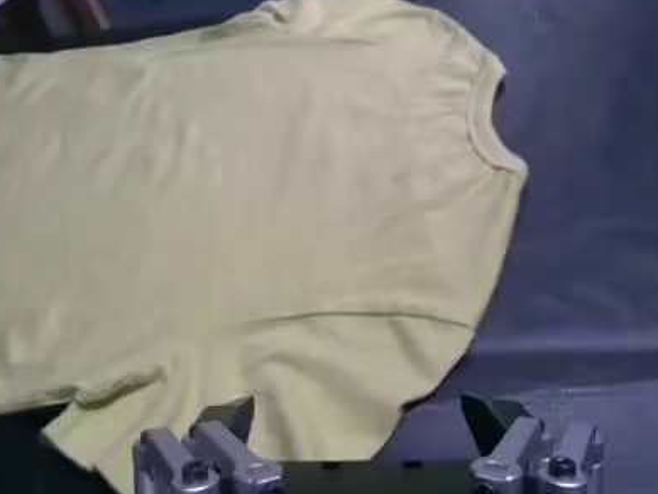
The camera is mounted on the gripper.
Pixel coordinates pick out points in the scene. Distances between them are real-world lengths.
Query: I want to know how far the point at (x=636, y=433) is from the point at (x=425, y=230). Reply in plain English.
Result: From the point at (x=636, y=433) to the point at (x=425, y=230) it is 0.158 metres.
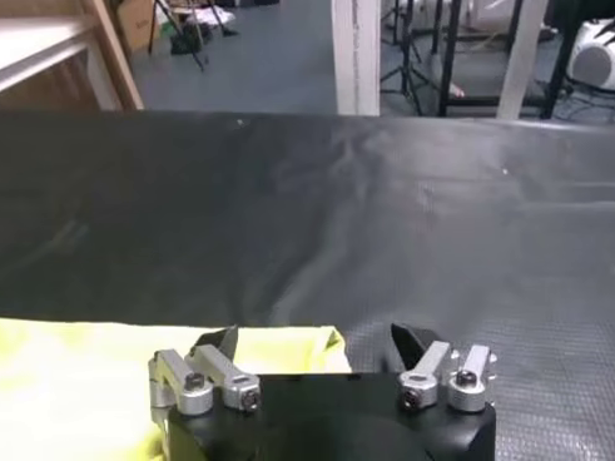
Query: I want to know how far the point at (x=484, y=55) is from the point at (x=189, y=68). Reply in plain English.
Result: From the point at (x=484, y=55) to the point at (x=189, y=68) it is 2.155 metres.
